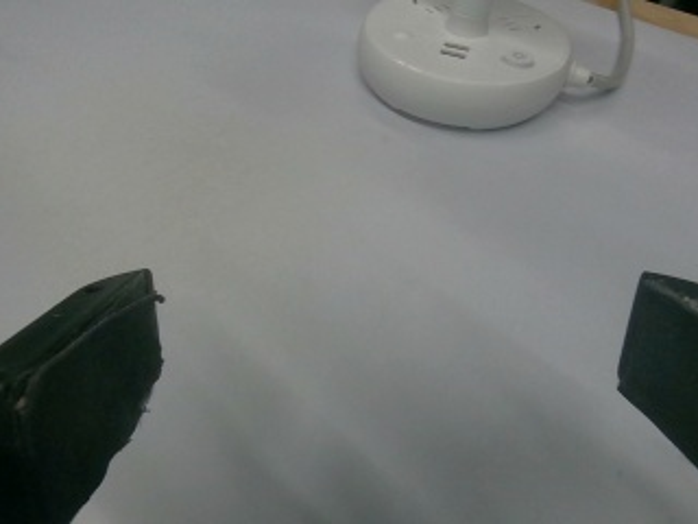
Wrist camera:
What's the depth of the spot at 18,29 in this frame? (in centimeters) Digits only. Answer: 29.7
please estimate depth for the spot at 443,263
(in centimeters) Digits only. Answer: 19.7
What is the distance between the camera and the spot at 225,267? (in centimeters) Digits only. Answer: 18.9
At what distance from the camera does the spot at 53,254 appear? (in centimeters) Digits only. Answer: 18.9
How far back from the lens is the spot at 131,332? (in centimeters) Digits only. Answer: 7.6
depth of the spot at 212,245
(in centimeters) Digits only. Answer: 19.6
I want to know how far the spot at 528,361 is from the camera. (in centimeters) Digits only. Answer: 17.0
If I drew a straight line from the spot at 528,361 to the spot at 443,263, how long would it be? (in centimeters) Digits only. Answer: 5.1
